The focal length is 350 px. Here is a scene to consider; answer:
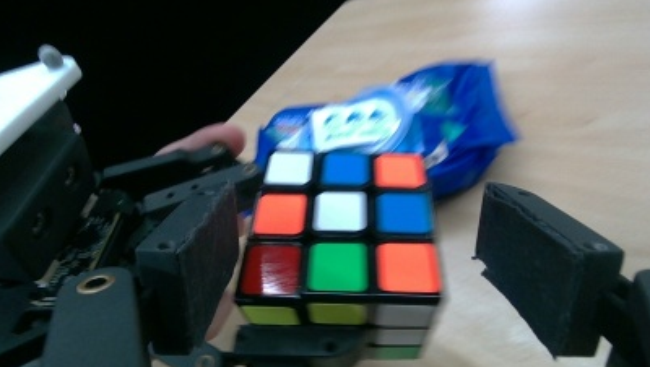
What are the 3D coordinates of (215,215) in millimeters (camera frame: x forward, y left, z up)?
(80, 25, -7)

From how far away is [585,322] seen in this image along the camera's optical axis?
0.220 ft

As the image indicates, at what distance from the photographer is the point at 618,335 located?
6.2cm

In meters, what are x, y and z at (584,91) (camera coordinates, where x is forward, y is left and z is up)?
(0.259, -0.193, 0.069)

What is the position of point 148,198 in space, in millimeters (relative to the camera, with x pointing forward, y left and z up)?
(144, 72, -6)

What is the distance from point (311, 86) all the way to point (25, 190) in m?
0.391

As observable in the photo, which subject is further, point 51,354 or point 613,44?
point 613,44

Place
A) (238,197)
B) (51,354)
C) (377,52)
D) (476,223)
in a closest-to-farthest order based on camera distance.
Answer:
1. (51,354)
2. (238,197)
3. (476,223)
4. (377,52)

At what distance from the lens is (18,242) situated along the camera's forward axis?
0.093m

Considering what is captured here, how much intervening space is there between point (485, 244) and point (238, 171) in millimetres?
100

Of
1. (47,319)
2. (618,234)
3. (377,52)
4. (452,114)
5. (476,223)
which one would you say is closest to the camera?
(47,319)

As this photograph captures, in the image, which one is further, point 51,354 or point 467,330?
point 467,330

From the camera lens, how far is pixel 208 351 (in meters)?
0.104

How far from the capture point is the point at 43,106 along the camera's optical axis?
0.097 m

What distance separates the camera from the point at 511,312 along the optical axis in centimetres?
18.8

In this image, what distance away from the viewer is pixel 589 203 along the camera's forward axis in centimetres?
20.6

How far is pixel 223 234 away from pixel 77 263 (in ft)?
0.222

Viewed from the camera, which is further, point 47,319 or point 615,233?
point 615,233

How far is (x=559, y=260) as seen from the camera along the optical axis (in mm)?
68

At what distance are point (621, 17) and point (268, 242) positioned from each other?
35.7 centimetres

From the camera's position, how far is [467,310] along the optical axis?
199 millimetres

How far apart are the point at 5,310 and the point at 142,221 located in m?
0.047

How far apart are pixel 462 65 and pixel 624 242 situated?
17.1cm
